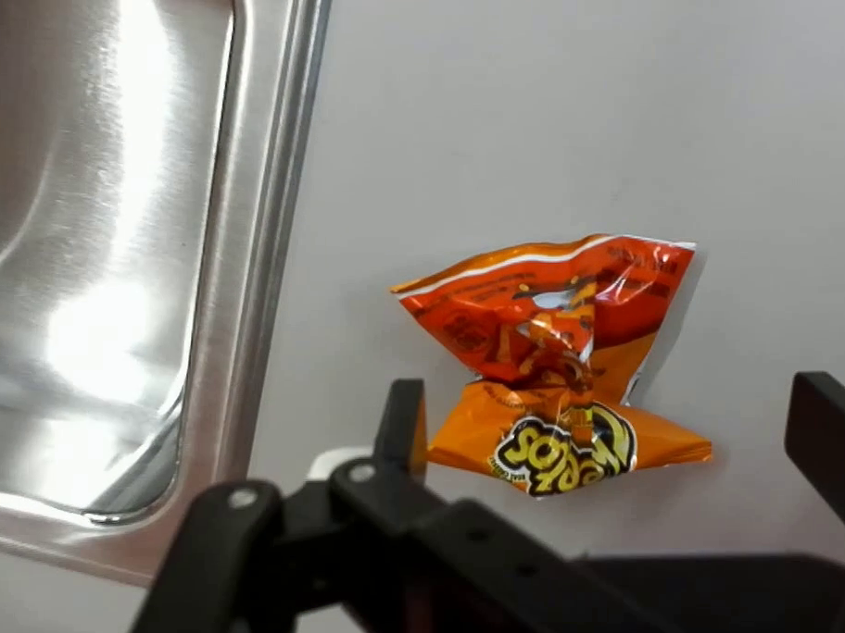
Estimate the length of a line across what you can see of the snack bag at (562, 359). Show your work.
True span ≈ 9.2 cm
Edge pixels: (537, 243), (590, 482)
Apparent span = √((590 - 537)² + (482 - 243)²) = 245 px
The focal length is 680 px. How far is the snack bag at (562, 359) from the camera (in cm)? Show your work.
Depth = focal length · true span / apparent span = 680 · 9.2 / 245 = 25.5 cm
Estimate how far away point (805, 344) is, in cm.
29.1
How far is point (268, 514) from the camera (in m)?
0.10
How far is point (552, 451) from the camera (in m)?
0.26
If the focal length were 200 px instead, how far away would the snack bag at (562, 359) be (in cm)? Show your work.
Depth = focal length · true span / apparent span = 200 · 9.2 / 245 = 7.5 cm
